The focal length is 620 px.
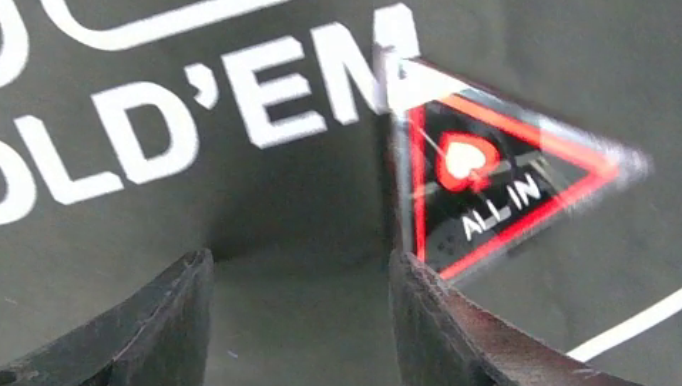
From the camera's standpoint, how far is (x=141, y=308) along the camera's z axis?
0.335 ft

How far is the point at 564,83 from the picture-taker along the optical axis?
0.148 m

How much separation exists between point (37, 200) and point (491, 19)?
113 mm

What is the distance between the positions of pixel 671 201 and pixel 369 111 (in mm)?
86

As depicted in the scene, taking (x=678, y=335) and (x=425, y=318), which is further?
(x=678, y=335)

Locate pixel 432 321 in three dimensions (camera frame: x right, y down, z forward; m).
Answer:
(0.015, 0.022, 0.105)

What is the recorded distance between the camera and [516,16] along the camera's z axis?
0.456ft

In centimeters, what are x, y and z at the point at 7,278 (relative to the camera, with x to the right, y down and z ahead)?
(-8.4, 2.2, 15.1)

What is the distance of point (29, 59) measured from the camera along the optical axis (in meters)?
0.128

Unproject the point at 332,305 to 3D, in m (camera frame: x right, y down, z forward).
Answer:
(-0.003, 0.030, 0.167)

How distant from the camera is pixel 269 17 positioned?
0.432 ft

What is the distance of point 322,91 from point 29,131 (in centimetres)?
6.7

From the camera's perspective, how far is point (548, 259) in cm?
17.0

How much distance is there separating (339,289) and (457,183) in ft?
0.138

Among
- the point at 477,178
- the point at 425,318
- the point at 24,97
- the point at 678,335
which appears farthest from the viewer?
the point at 678,335

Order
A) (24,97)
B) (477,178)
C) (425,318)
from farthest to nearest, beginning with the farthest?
(477,178), (24,97), (425,318)

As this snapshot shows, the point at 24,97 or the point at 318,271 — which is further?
the point at 318,271

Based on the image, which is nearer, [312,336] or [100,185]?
[100,185]

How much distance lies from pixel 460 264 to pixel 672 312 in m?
0.069

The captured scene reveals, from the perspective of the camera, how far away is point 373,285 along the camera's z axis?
16.6 cm

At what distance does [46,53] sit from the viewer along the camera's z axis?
12.8 centimetres

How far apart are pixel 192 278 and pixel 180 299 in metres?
0.012

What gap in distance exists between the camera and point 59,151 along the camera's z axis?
13.8 cm
